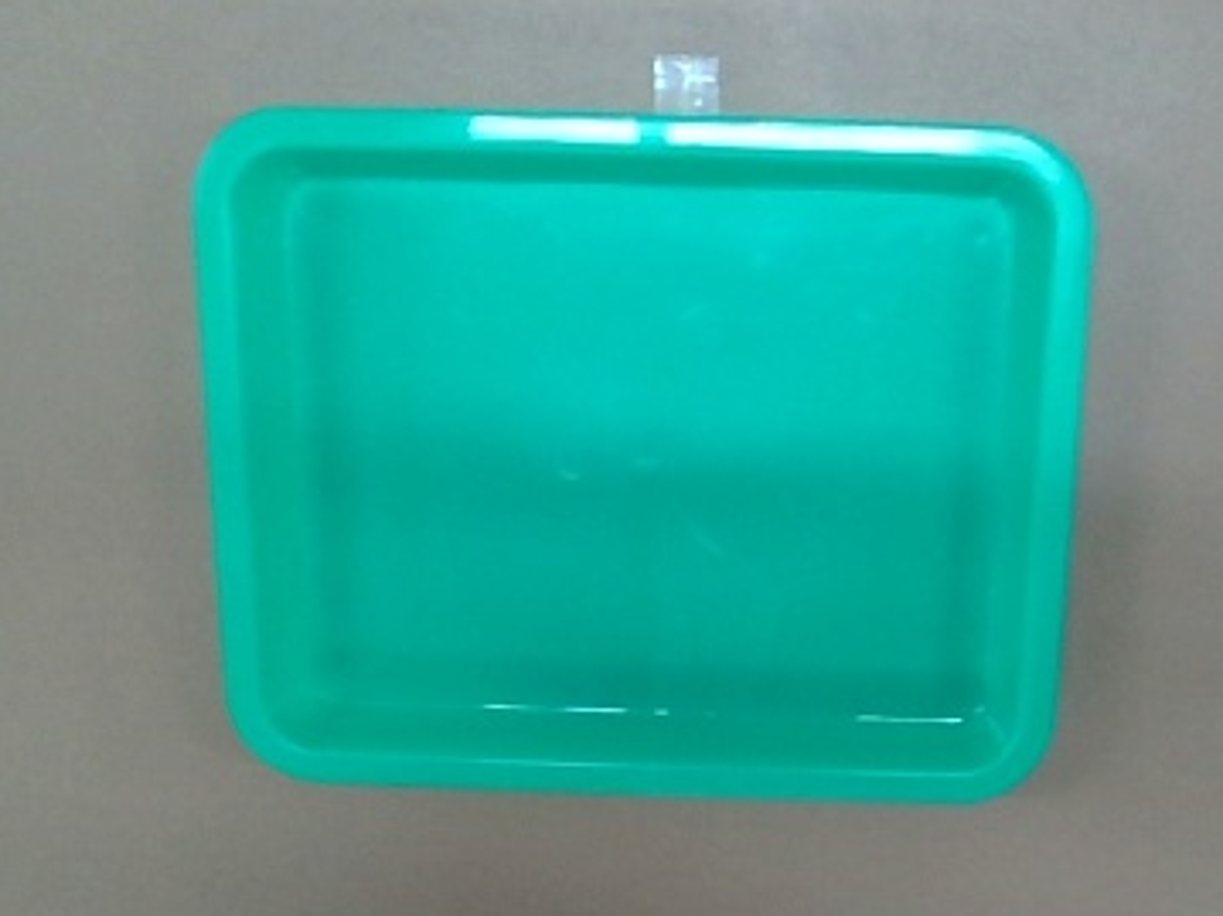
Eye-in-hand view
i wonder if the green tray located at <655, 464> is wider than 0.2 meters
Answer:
yes
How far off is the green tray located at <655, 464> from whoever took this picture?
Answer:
It's about 0.536 meters away.
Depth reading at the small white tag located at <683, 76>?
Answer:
The depth is 0.502 meters.
